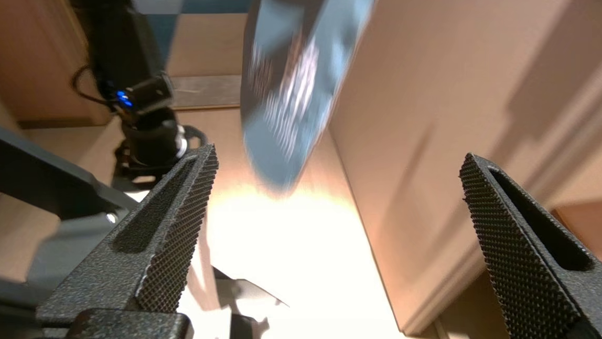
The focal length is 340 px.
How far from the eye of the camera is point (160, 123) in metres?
0.53

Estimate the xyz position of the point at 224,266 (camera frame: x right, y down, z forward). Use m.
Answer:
(-0.235, 0.297, 1.029)

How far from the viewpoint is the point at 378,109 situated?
85.8 cm

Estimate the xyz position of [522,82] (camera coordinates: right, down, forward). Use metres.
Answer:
(0.268, -0.106, 0.404)

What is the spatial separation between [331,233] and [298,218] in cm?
12.3

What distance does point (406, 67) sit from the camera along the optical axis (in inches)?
27.17

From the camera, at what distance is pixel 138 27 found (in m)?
0.42

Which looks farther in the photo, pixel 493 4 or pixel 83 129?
pixel 83 129

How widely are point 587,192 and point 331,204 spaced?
683 mm

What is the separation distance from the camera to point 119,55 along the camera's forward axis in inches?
16.68

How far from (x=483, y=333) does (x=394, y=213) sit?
0.38 meters

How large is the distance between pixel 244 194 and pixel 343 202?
13.69 inches

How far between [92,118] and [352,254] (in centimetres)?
121.2

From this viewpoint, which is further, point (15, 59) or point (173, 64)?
point (173, 64)

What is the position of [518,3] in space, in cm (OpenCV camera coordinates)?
(25.8, -19.6, 39.6)

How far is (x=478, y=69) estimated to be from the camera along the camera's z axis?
0.48 metres

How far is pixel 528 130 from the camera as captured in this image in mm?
402

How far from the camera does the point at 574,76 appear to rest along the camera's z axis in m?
0.34

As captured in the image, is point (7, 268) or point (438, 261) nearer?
point (438, 261)

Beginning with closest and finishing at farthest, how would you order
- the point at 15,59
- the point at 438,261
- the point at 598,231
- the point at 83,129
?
the point at 598,231, the point at 438,261, the point at 15,59, the point at 83,129

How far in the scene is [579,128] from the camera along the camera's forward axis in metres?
0.34

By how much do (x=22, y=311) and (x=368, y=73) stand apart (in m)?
0.86

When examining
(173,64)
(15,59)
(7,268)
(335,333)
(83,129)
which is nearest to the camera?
(335,333)
